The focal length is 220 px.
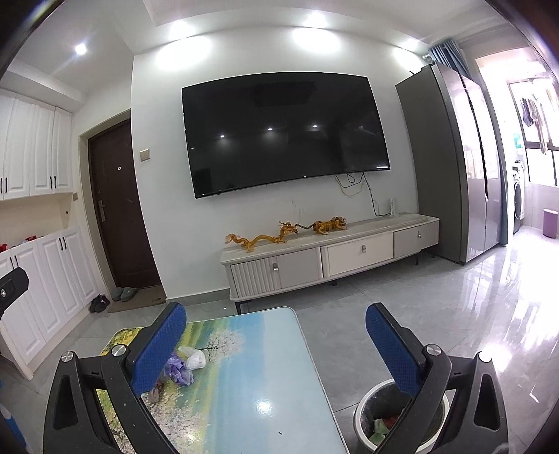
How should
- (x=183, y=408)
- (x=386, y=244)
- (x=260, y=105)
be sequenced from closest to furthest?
1. (x=183, y=408)
2. (x=260, y=105)
3. (x=386, y=244)

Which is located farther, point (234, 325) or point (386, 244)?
point (386, 244)

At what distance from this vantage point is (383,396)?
0.430m

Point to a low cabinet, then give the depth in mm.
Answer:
(332, 258), 1424 mm

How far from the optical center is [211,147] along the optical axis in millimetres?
1342

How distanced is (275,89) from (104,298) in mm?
2660

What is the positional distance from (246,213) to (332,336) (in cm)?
101.5

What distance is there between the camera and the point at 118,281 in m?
2.115

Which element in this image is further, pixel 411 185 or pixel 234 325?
pixel 411 185

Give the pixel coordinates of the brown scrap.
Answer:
(155, 389)

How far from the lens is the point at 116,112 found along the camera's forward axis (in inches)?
59.37

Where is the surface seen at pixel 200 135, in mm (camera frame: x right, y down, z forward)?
(-530, -758, 1309)

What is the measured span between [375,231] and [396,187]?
640 mm

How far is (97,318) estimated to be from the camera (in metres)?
1.508

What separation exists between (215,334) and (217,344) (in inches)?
1.85

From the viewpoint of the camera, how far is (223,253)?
146.9 centimetres

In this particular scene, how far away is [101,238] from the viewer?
1933 mm

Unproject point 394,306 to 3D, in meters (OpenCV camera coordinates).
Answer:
(0.736, 0.391, 1.145)

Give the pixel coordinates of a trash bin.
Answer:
(363, 416)

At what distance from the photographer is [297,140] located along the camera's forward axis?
142.9cm

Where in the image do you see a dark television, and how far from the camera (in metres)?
(283, 133), 1.400 metres
